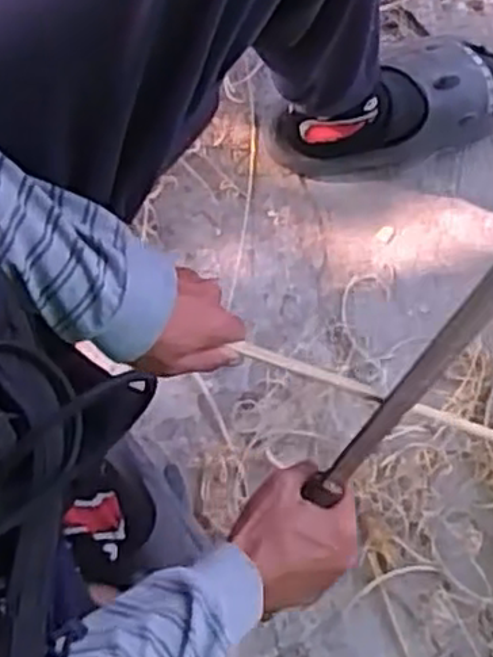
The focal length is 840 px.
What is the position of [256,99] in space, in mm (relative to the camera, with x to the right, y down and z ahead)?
(11, -263, 937)

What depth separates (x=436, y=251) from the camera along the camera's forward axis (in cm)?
94.6

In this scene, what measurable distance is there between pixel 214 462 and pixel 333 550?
28.4 centimetres

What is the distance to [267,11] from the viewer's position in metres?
0.466

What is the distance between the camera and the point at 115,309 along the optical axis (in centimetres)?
53.4

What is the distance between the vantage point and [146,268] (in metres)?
0.558

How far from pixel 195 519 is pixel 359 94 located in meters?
0.470

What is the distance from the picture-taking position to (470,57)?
0.880m

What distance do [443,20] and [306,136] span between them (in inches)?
10.10

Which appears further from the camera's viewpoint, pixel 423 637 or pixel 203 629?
pixel 423 637

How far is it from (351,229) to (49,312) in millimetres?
488

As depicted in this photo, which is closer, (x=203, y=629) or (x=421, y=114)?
(x=203, y=629)

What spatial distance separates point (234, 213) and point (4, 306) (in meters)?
0.532

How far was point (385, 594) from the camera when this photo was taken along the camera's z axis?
0.915 m

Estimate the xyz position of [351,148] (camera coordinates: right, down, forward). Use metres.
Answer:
(0.117, -0.200, 0.909)

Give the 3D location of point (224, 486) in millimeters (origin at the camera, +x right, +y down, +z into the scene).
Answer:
(-21, 160, 920)

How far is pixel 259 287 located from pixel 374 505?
25.9cm

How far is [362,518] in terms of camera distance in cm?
91.2

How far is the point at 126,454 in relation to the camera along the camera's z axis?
2.929ft

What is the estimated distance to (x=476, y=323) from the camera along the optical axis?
25.84 inches

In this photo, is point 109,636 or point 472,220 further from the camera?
point 472,220
